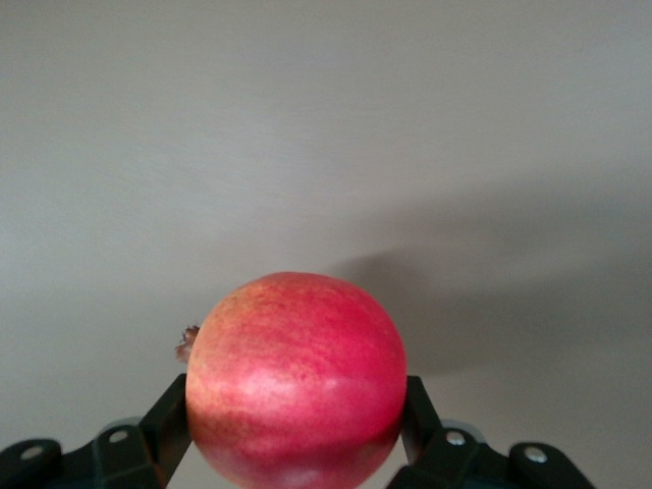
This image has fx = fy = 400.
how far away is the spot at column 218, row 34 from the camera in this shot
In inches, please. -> 9.2 in or so.
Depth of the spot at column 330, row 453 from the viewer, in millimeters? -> Close to 116 mm.
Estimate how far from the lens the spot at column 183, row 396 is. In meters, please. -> It's about 0.135 m away.
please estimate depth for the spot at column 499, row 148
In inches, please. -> Looks like 8.8 in.
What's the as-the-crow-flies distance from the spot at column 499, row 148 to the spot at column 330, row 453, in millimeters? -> roughly 185 mm
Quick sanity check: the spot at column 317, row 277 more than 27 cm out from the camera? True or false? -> False
